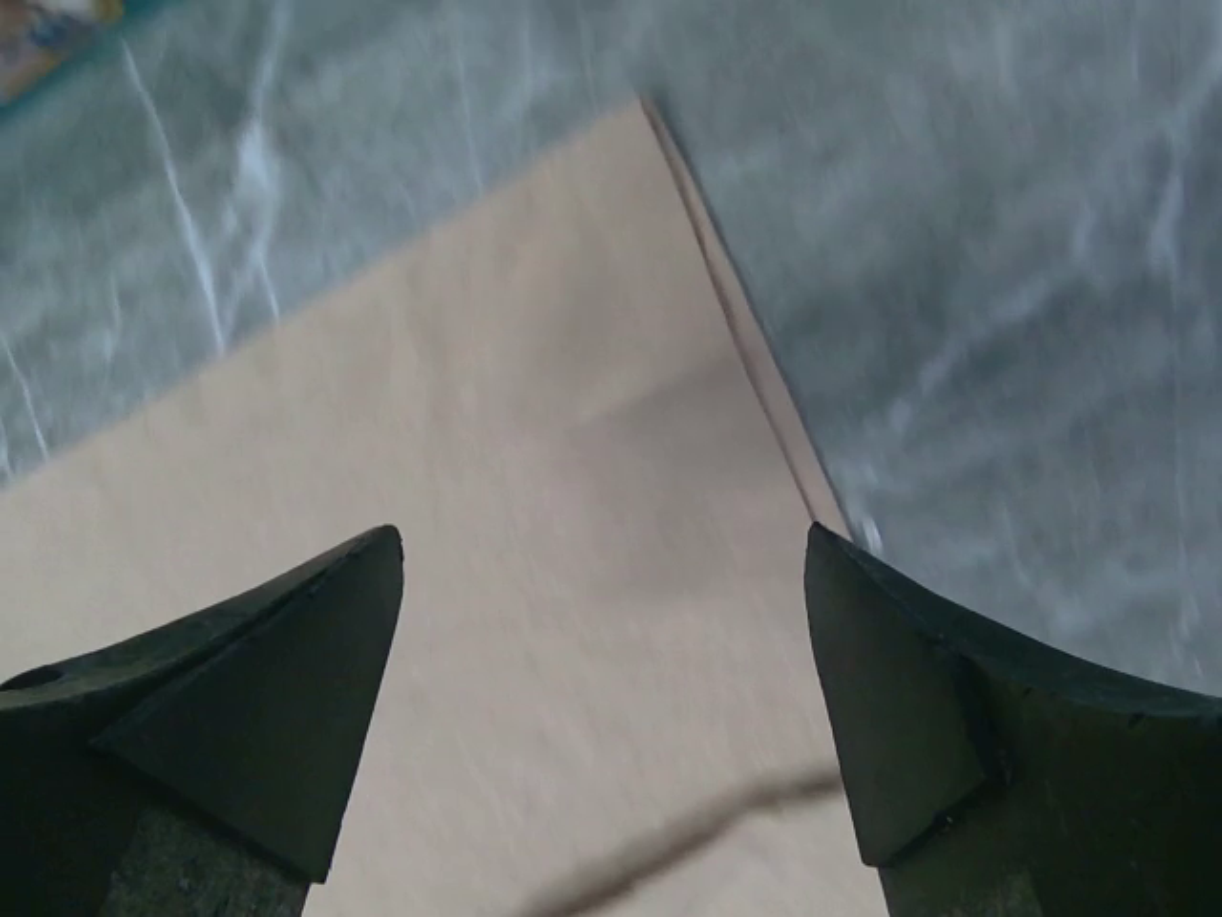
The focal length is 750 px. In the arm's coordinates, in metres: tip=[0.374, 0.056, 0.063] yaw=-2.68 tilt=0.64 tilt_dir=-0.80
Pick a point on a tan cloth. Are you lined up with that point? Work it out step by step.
Tan cloth: pixel (524, 392)
Going straight down, the gripper lands at: (651, 475)
Gap right in the picture ~ -0.034 m
Gap up in the picture ~ 0.021 m
Picture right, in the arm's axes = (cos(yaw), sin(yaw)) = (cos(-2.68), sin(-2.68)) = (-0.895, -0.445)
Picture up, in the arm's axes = (-sin(yaw), cos(yaw)) = (0.445, -0.895)
Move = gap right * picture right + gap up * picture up = -0.034 * (-0.895, -0.445) + 0.021 * (0.445, -0.895) = (0.040, -0.004) m
New position = tip + move = (0.374, 0.056) + (0.040, -0.004) = (0.414, 0.052) m
Distance to move = sqrt(0.040**2 + (-0.004)**2) = 0.040 m
Lined up (within 0.02 m)? 0.040 >= 0.02, so no
